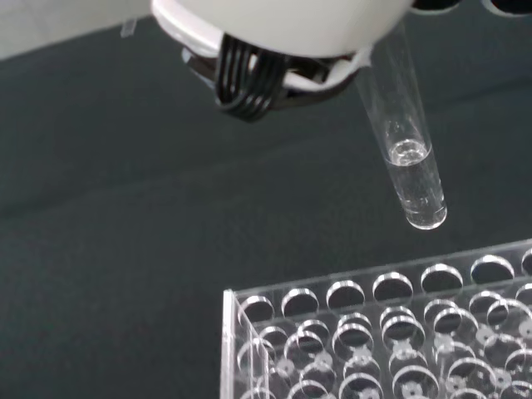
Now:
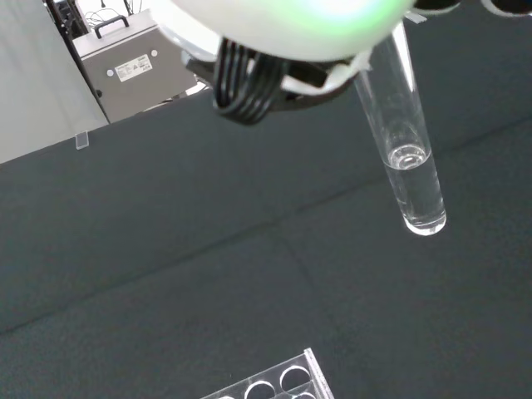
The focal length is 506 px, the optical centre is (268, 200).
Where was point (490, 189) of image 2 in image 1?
out of view
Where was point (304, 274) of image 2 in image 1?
out of view
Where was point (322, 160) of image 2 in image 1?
out of view
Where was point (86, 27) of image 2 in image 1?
out of view
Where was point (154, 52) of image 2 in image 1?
out of view
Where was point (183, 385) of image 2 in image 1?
[471, 233]
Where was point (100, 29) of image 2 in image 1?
out of view
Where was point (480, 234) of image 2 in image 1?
out of view
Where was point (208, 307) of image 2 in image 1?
[496, 157]
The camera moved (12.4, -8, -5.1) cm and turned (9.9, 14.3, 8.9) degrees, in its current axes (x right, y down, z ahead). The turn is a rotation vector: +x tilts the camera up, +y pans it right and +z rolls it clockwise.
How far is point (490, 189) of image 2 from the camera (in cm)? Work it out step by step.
In image 1: out of view, so can't triangulate
Depth ≈ 51.1 cm
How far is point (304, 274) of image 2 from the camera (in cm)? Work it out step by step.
In image 1: out of view, so can't triangulate
Depth ≈ 47.3 cm
